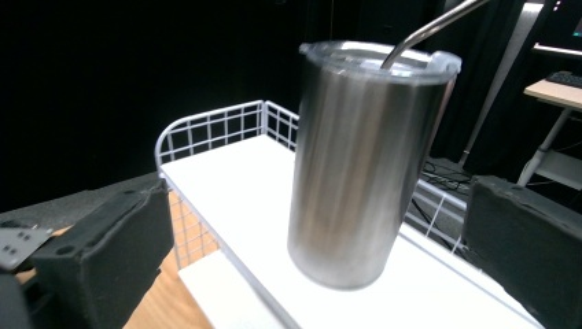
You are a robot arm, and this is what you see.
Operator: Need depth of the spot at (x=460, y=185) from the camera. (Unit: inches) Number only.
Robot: 72.8
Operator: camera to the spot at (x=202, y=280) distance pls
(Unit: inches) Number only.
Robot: 17.2
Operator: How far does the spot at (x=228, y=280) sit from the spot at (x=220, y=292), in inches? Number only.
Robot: 0.9
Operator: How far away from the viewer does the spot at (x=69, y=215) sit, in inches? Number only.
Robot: 53.8
